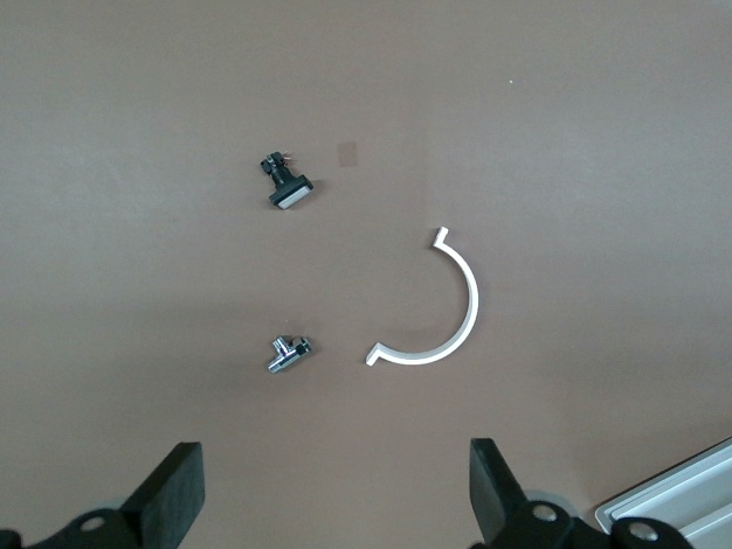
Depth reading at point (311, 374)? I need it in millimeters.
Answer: ~585 millimetres
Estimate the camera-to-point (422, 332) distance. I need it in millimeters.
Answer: ~575 millimetres
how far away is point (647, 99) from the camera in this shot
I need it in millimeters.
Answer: ~539 millimetres
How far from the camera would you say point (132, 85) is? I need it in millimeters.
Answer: ~558 millimetres
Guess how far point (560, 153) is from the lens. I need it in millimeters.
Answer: ~549 millimetres
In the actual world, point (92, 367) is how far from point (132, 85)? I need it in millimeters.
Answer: ~366 millimetres
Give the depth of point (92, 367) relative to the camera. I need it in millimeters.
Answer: ~595 millimetres
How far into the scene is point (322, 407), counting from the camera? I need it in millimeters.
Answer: ~589 millimetres
